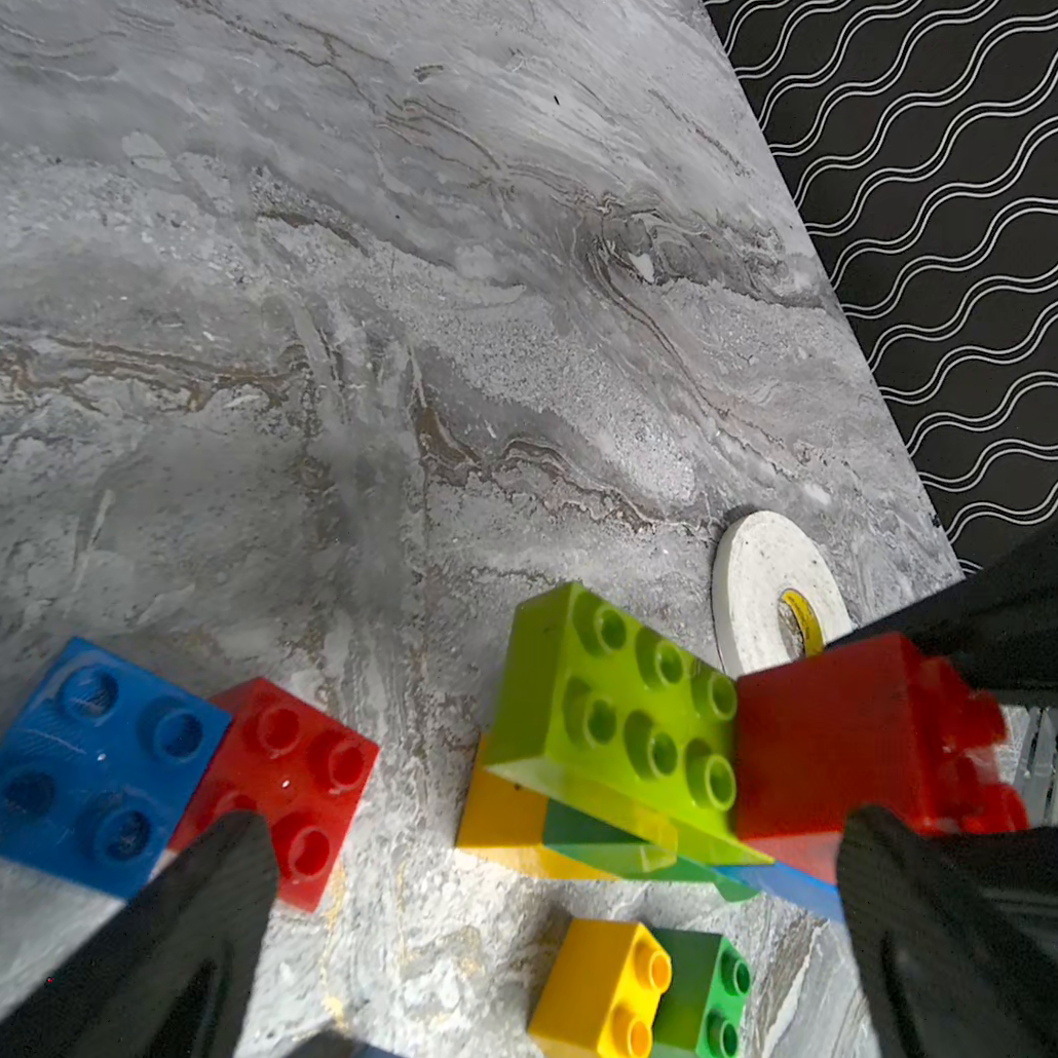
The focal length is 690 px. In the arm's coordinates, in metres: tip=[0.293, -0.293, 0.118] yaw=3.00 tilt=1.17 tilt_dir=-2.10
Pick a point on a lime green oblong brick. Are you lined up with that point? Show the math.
Lime green oblong brick: pixel (618, 714)
Where the gripper would land, going straight down: (342, 873)
Gap right in the picture ≈ 0.024 m
Gap up in the picture ≈ 0.023 m
Picture right, in the arm's axes = (cos(yaw), sin(yaw)) = (cos(3.00), sin(3.00)) = (-0.990, 0.141)
Picture up, in the arm's axes = (-sin(yaw), cos(yaw)) = (-0.141, -0.990)
Move = gap right × picture right + gap up × picture up = 0.024 × (-0.990, 0.141) + 0.023 × (-0.141, -0.990) = (-0.027, -0.019) m
Target = tip + move = (0.293, -0.293) + (-0.027, -0.019) = (0.266, -0.312) m
Distance to move = √((-0.027)² + (-0.019)²) = 0.033 m
Lined up (within 0.02 m)? 0.033 ≥ 0.02, so no
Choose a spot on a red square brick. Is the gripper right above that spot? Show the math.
Red square brick: pixel (285, 776)
Where the gripper would land, going straight down: (342, 873)
Gap right in the picture ≈ -0.014 m
Gap up in the picture ≈ 0.015 m
Picture right, in the arm's axes = (cos(yaw), sin(yaw)) = (cos(3.00), sin(3.00)) = (-0.990, 0.141)
Picture up, in the arm's axes = (-sin(yaw), cos(yaw)) = (-0.141, -0.990)
Move = gap right × picture right + gap up × picture up = -0.014 × (-0.990, 0.141) + 0.015 × (-0.141, -0.990) = (0.012, -0.017) m
Target = tip + move = (0.293, -0.293) + (0.012, -0.017) = (0.305, -0.310) m
Distance to move = √(0.012² + (-0.017)²) = 0.021 m
Lined up (within 0.02 m)? 0.021 ≥ 0.02, so no
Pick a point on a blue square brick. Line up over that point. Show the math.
Blue square brick: pixel (89, 766)
Where the gripper would land, going straight down: (342, 873)
Gap right in the picture ≈ -0.048 m
Gap up in the picture ≈ 0.013 m
Picture right, in the arm's axes = (cos(yaw), sin(yaw)) = (cos(3.00), sin(3.00)) = (-0.990, 0.141)
Picture up, in the arm's axes = (-sin(yaw), cos(yaw)) = (-0.141, -0.990)
Move = gap right × picture right + gap up × picture up = -0.048 × (-0.990, 0.141) + 0.013 × (-0.141, -0.990) = (0.046, -0.020) m
Target = tip + move = (0.293, -0.293) + (0.046, -0.020) = (0.339, -0.313) m
Distance to move = √(0.046² + (-0.020)²) = 0.050 m
Lined up to begin with (within 0.02 m)? 0.050 ≥ 0.02, so no
